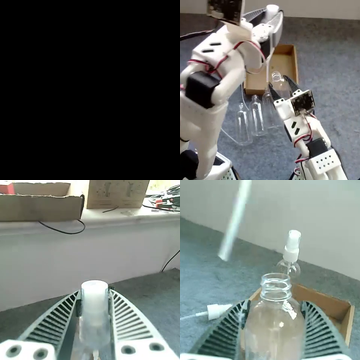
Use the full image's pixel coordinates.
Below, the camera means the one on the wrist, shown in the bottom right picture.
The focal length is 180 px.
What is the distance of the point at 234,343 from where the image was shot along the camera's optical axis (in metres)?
0.089

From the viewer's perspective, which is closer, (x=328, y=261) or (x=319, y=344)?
(x=319, y=344)

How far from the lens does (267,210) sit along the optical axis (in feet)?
1.570

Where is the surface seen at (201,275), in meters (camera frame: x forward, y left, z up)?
(0.393, 0.143, -0.013)

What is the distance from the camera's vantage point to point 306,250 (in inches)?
18.50

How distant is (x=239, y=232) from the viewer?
55.9 cm

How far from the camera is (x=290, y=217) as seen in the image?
455 mm

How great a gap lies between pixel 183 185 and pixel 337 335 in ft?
2.170

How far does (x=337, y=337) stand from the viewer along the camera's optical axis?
0.278ft

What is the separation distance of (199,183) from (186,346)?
477 mm

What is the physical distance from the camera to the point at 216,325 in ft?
0.306

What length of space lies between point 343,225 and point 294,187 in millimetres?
143

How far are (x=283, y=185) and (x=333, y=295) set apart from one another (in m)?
0.278

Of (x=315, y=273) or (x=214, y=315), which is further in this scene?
(x=315, y=273)

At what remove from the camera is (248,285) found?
1.235ft

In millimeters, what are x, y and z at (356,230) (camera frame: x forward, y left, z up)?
(390, -191, 86)

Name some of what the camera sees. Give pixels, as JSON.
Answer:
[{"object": "uncapped bottle", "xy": [275, 332]}]

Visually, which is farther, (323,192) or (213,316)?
(323,192)
